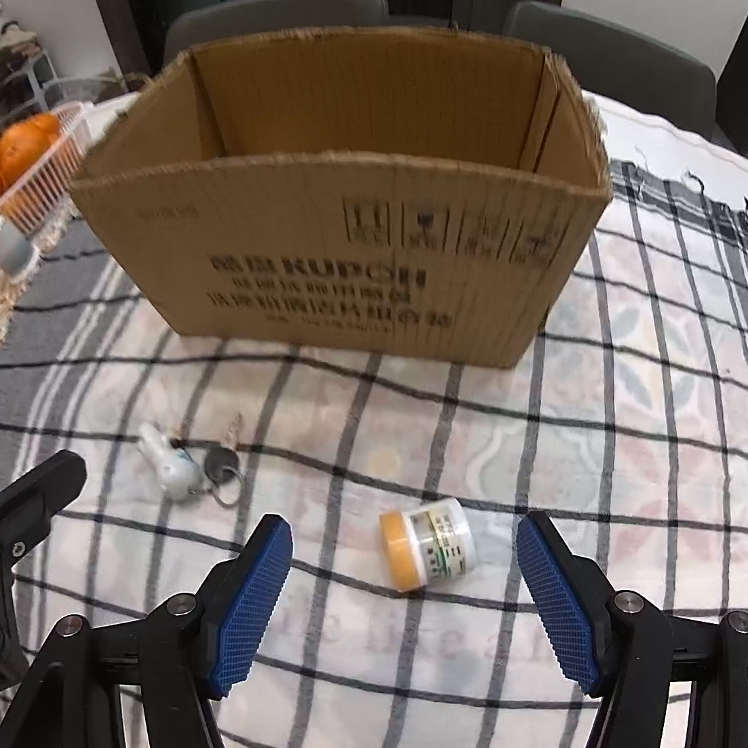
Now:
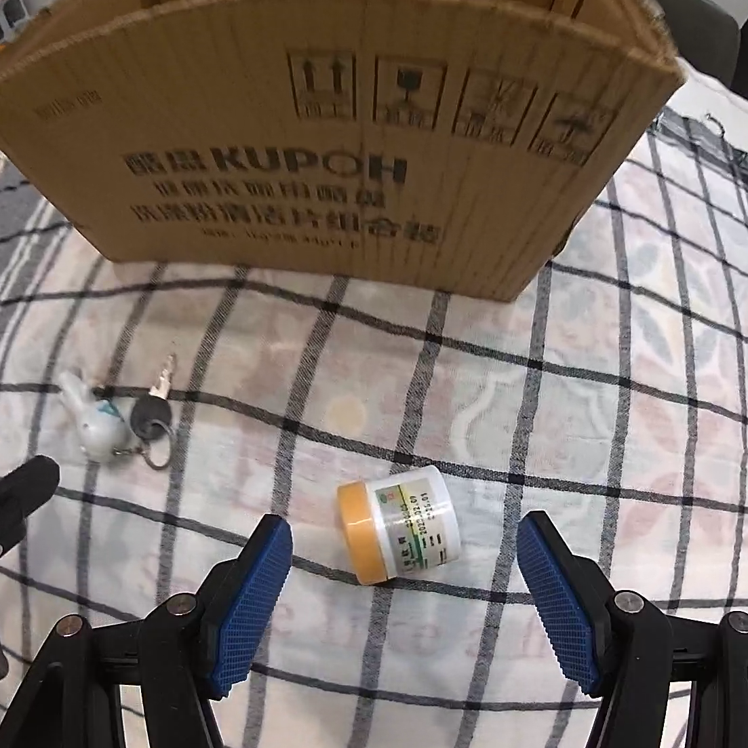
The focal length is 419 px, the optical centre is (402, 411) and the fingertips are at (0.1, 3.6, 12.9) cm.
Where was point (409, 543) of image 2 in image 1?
[436, 553]
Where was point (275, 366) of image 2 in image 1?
[325, 425]
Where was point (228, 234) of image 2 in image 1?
[287, 320]
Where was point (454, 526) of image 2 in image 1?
[471, 546]
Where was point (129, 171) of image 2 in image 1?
[212, 267]
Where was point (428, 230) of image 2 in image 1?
[443, 319]
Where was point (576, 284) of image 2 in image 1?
[566, 349]
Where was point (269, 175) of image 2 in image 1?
[325, 279]
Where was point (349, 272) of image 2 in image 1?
[382, 350]
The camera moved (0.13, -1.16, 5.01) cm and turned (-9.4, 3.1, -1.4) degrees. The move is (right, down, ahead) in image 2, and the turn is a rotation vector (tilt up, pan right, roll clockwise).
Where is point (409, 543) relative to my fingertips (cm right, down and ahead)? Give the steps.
In image 1: (436, 553)
Lens distortion: small
Without the rotation = (436, 553) rotated by (9.4, -3.1, 1.4) degrees = (410, 480)
Disparity in y = 480 - 543 = -63 px
Pixels from centre = 480 - 411 = 69 px
Depth = (focal length * move down - pixels from centre * move ahead) / disparity = (419 * (-1.16) - 69 * 5.01) / (-63) = (-486.04 - 345.69) / (-63) = -831.73 / (-63) = 13.2 cm
Right of the camera = (x - centre x) * depth / focal length = (409 - 402) * 13.2 / 419 = 0.2 cm
Down from the camera = (y - centre y) * depth / focal length = (543 - 411) * 13.2 / 419 = 4.2 cm
Offset = (right, down, depth) - fingertips = (0.2, 4.2, 13.2) - (0.1, 3.6, 12.9) = (0.1, 0.6, 0.3) cm
If I closed now, would that point be between the fingertips? yes
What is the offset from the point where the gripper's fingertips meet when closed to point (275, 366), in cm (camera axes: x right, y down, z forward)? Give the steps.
In image 1: (325, 425)
Lens distortion: too large to triangulate
Depth: about 18.8 cm
Right of the camera: about -5.9 cm
Down from the camera: about -2.1 cm
Offset = (right, down, depth) - fingertips = (-5.9, -2.1, 18.8) - (0.1, 3.6, 12.9) = (-6.0, -5.7, 5.9) cm
If I closed now, would that point be between the fingertips? no
